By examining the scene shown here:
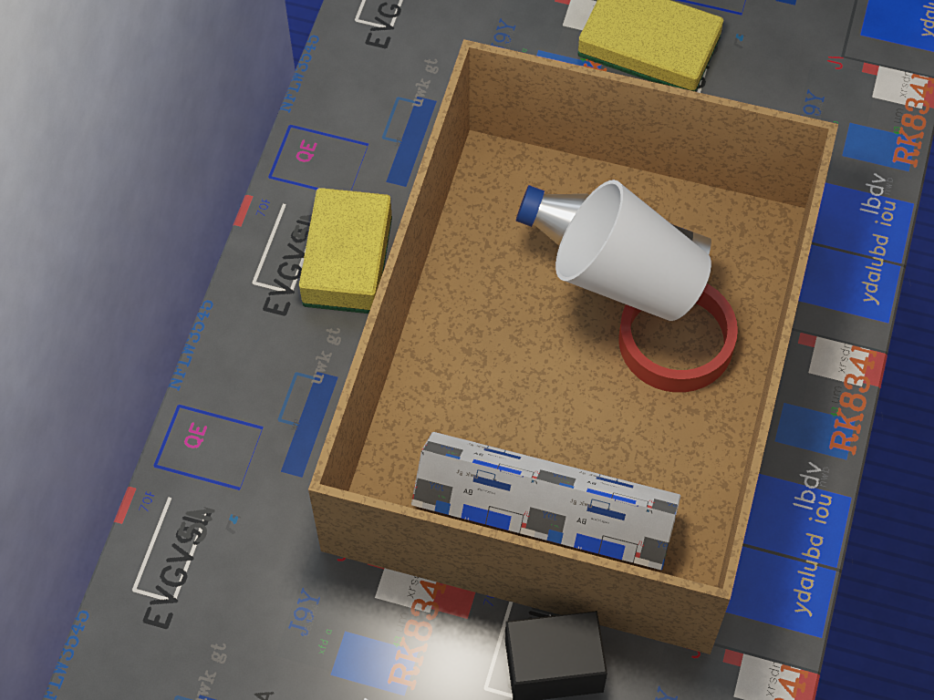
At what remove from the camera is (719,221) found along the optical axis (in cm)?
154.2

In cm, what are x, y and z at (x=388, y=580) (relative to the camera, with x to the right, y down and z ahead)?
(-5.9, 17.2, 140.5)

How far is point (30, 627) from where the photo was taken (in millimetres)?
1809

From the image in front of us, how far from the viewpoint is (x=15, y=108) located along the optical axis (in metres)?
1.46

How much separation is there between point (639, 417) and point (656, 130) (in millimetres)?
235

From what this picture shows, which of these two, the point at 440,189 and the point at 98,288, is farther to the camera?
the point at 98,288

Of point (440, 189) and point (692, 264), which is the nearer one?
point (692, 264)

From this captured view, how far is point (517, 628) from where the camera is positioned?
52.63 inches

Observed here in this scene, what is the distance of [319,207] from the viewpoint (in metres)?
1.51

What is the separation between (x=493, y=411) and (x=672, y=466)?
14.5 centimetres

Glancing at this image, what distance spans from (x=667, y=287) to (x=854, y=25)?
397 millimetres

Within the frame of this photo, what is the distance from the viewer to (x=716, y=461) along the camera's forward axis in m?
1.44

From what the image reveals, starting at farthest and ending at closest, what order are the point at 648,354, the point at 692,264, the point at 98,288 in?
the point at 98,288
the point at 648,354
the point at 692,264

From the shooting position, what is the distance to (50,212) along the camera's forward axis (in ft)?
5.21

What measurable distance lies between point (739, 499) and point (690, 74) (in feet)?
1.28

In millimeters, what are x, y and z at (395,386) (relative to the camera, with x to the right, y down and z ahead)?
(-56, 29, 1475)

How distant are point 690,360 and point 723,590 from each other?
261mm

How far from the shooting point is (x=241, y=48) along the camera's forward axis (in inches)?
79.20

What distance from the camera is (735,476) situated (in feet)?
4.72

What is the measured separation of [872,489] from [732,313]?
769mm

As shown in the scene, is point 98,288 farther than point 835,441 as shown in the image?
Yes

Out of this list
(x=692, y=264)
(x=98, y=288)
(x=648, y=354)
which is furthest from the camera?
(x=98, y=288)

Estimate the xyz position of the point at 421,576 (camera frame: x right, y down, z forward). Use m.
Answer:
(-0.034, 0.169, 1.402)
